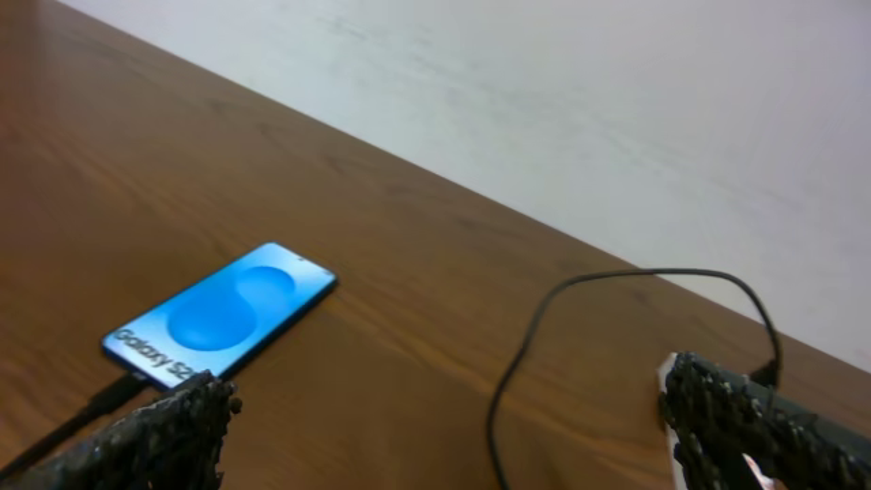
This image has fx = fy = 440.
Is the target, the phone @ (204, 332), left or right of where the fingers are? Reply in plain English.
The side of the gripper that the phone @ (204, 332) is on is the left.
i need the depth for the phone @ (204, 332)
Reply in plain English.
The camera sees the phone @ (204, 332) at a depth of 291 millimetres.
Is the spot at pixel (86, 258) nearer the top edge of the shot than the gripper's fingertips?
Yes.
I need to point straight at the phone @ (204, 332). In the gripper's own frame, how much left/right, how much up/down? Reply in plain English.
To line the gripper up with the phone @ (204, 332) in its own frame, it should move 151 millimetres to the left and 104 millimetres down.
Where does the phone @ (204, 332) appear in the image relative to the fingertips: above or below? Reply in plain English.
In the image, the phone @ (204, 332) is above the fingertips.
